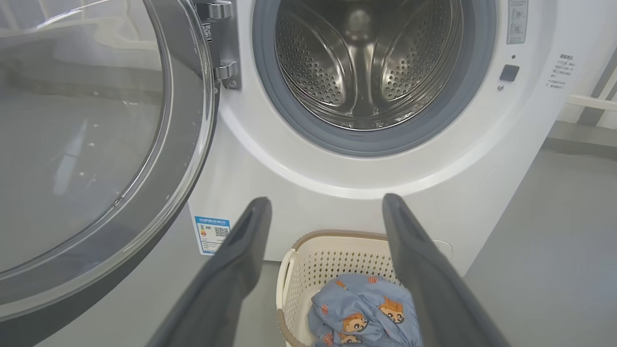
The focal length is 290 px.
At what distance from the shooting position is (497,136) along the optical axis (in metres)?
0.413

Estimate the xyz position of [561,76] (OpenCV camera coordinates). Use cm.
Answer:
(33.5, -12.8, 34.6)

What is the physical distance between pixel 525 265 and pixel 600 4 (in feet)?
1.930

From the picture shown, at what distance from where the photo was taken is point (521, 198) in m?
0.872

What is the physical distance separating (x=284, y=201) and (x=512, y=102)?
1.278ft

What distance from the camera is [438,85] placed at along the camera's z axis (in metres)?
0.404

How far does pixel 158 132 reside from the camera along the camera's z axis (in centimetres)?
29.5

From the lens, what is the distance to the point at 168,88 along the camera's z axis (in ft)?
0.916

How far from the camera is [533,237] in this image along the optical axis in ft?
2.431

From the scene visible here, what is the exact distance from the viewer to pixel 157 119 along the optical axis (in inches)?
11.53

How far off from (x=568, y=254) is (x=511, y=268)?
195mm

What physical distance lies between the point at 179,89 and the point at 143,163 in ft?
0.265

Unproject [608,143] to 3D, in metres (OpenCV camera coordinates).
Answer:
(1.253, -0.119, 1.082)

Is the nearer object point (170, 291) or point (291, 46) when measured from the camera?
point (291, 46)

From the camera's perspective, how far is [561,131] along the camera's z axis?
3.777 ft

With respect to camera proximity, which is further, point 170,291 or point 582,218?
point 582,218

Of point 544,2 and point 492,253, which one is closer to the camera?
point 544,2
